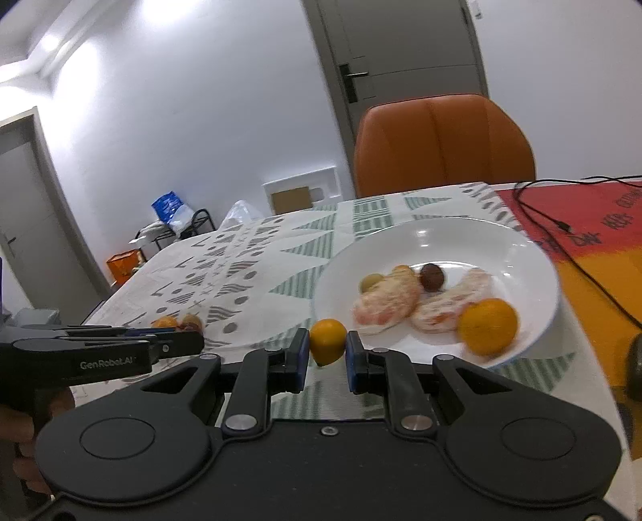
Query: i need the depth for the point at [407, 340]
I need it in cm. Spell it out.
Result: twenty-three centimetres
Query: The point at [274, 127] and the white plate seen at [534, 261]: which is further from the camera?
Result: the point at [274, 127]
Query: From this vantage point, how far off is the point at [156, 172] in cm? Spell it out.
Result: one hundred eighty-four centimetres
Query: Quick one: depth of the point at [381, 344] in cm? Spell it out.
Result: twenty-three centimetres
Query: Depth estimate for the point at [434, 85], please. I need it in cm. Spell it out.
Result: one hundred thirty-five centimetres
